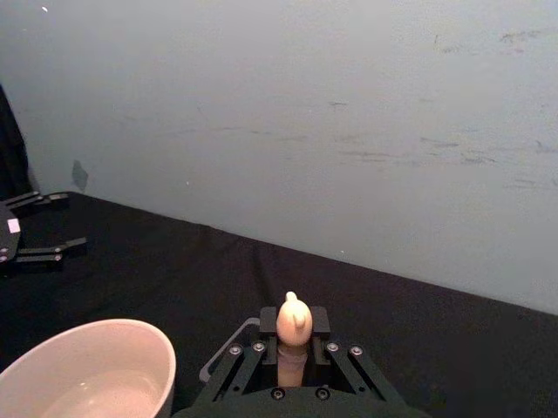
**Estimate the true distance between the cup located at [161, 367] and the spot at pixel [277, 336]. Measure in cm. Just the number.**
17.1

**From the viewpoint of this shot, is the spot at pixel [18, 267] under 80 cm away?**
yes

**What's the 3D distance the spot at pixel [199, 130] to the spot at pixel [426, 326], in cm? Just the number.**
41.7

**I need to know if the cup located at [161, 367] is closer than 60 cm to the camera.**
yes

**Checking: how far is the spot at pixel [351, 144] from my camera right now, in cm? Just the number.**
42.8

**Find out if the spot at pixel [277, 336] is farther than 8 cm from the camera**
yes

